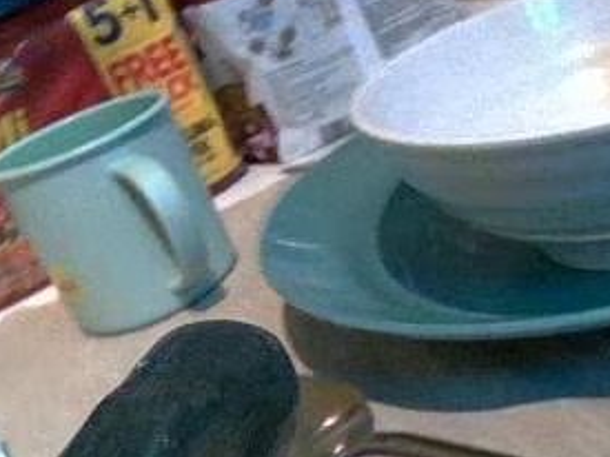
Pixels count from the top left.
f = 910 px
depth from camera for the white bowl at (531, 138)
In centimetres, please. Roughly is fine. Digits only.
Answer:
21
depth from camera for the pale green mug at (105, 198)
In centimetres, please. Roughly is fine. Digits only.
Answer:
35
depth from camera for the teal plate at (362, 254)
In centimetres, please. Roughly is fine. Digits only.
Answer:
31
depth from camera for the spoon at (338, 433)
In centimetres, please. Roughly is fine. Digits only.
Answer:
25
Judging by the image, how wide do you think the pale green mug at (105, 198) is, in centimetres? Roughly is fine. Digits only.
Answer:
7
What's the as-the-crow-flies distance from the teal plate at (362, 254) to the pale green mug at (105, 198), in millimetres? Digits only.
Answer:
108
